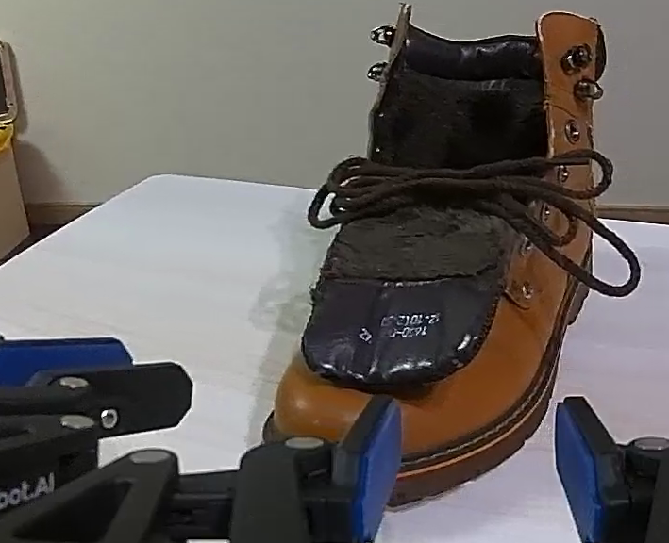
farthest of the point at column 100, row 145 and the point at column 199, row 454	the point at column 100, row 145
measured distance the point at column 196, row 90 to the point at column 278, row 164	0.3 m
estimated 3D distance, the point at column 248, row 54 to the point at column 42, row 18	0.8 m
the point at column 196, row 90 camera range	2.1 m
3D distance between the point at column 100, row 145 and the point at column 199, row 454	2.1 m
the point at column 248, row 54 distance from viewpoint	2.0 m
